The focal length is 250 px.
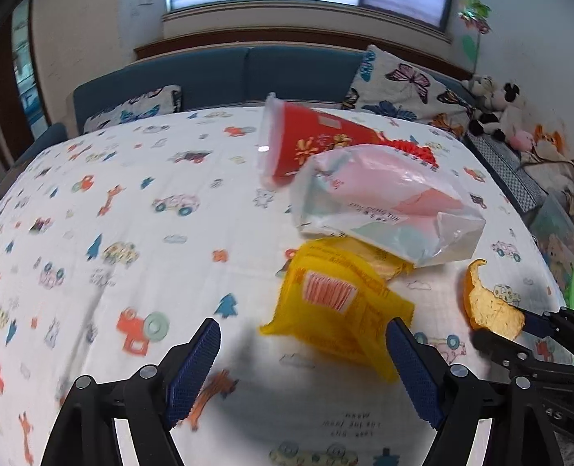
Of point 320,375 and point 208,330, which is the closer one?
point 208,330

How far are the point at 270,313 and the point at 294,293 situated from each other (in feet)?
0.099

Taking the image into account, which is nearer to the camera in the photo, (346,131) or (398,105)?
(346,131)

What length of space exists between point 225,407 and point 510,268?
0.305 metres

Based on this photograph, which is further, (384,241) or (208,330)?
(384,241)

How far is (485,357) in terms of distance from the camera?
13.5 cm

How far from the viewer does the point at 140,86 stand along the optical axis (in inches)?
36.73

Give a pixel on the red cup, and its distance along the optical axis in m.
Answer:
[314, 145], 0.213 m

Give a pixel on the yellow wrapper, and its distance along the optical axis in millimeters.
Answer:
[343, 304], 141 millimeters

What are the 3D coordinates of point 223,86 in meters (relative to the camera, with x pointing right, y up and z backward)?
(-0.295, 0.676, -0.985)

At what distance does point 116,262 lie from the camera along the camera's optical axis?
18.8 centimetres

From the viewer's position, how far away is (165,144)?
318 mm

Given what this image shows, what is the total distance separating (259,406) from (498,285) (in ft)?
0.795

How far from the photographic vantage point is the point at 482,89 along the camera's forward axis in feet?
2.682

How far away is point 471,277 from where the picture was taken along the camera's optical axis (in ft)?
0.517

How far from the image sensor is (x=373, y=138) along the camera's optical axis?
233 millimetres

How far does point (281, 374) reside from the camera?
137mm

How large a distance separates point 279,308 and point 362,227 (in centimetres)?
7.6

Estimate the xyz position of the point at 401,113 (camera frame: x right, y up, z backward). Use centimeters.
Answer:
(46.5, 51.0, -88.8)

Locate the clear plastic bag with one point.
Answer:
[384, 206]
